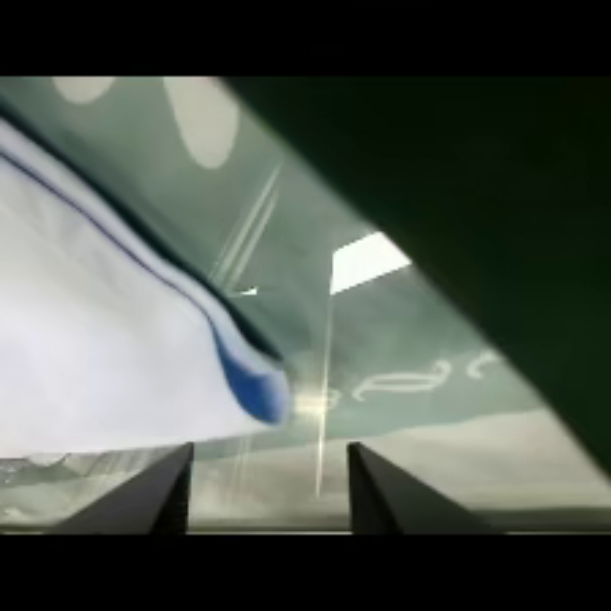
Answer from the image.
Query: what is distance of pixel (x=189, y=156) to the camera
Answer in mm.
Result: 142 millimeters
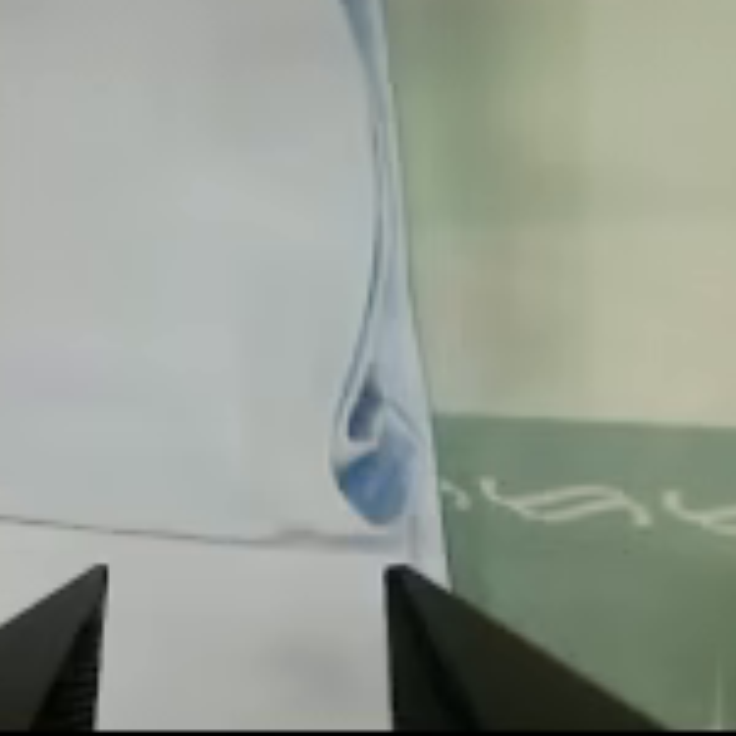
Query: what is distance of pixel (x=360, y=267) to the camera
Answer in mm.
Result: 221 millimeters
